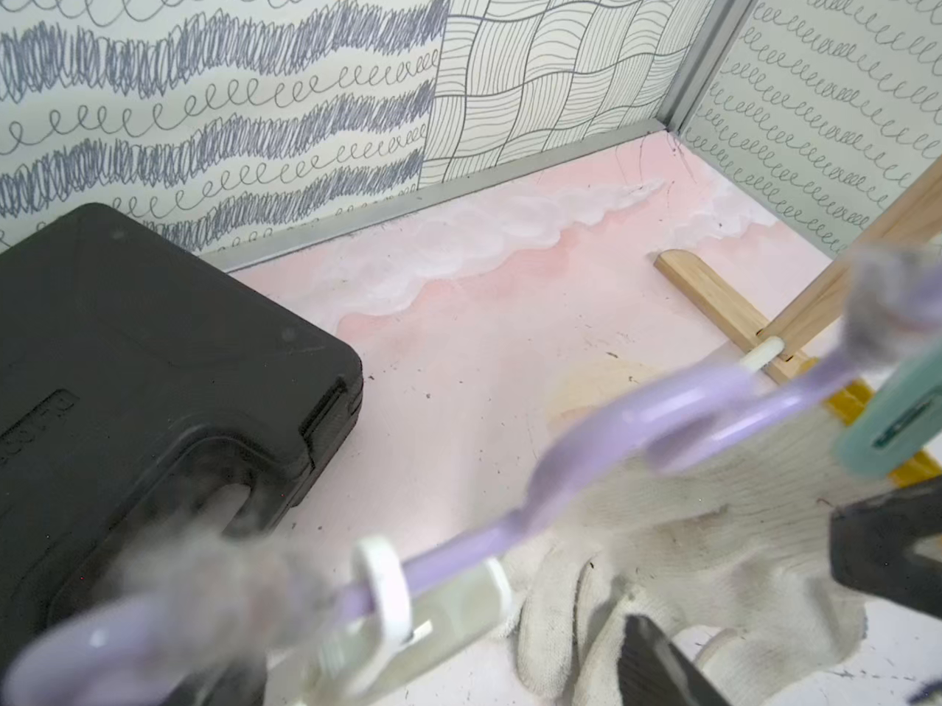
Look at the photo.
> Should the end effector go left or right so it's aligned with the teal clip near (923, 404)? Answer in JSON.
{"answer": "right"}
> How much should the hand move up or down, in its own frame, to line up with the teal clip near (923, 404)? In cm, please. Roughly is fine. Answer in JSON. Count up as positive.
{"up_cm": 2}
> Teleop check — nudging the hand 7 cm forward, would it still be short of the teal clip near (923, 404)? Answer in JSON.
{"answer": false}
